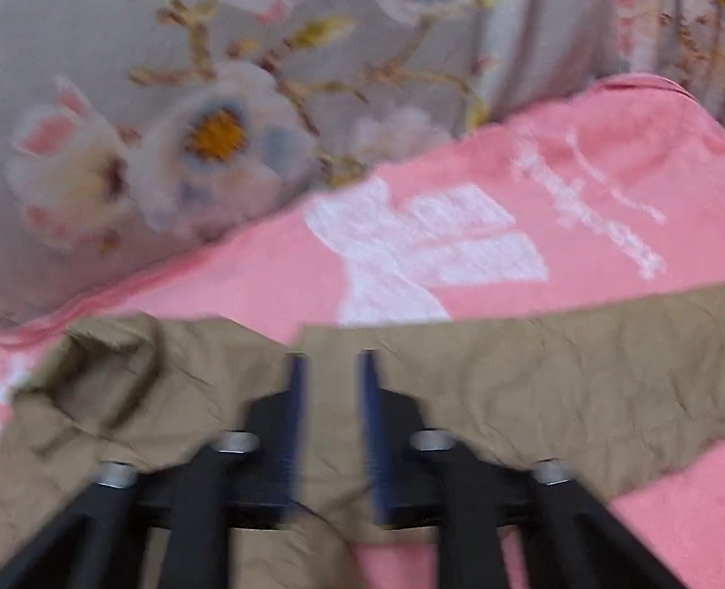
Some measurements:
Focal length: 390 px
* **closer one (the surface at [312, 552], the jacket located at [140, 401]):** the surface at [312, 552]
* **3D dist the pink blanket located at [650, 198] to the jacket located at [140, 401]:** 56.2cm
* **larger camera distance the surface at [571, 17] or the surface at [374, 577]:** the surface at [571, 17]
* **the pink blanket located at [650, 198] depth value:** 34.2cm
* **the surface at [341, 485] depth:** 22.4cm
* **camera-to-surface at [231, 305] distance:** 41.1cm
